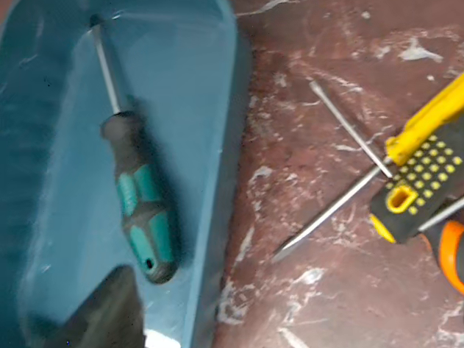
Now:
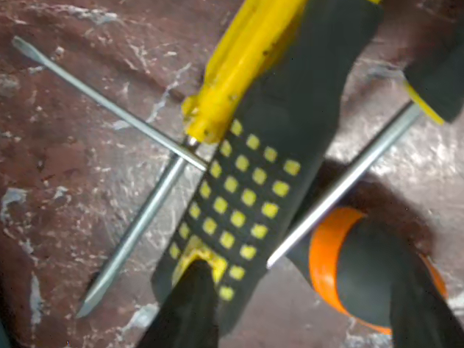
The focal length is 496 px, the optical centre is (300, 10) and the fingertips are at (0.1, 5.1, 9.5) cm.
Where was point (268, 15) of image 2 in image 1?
[449, 102]
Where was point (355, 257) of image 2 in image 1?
out of view
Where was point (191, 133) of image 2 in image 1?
[389, 153]
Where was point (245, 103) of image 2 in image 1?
[436, 130]
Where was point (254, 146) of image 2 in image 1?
[441, 146]
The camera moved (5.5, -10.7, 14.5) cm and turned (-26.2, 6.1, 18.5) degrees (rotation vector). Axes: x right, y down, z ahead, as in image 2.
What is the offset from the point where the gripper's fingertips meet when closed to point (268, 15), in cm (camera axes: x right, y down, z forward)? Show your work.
In image 1: (449, 102)
Lens distortion: small, but non-square pixels can throw off triangulation
Depth by eye: about 13.5 cm
Right of the camera = (x - centre x) * depth / focal length = (268 - 300) * 13.5 / 496 = -0.9 cm
Down from the camera = (y - centre y) * depth / focal length = (15 - 10) * 13.5 / 496 = 0.1 cm
Offset = (right, down, depth) - fingertips = (-0.9, 0.1, 13.5) - (0.1, 5.1, 9.5) = (-1.0, -5.0, 4.0) cm
Between the fingers? no
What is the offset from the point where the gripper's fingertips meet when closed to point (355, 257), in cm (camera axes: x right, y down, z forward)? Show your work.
In image 1: out of view, so can't triangulate
Depth by eye: about 13.9 cm
Right of the camera: about 1.5 cm
Down from the camera: about 6.5 cm
Offset = (right, down, depth) - fingertips = (1.5, 6.5, 13.9) - (0.1, 5.1, 9.5) = (1.4, 1.4, 4.4) cm
Between the fingers? no
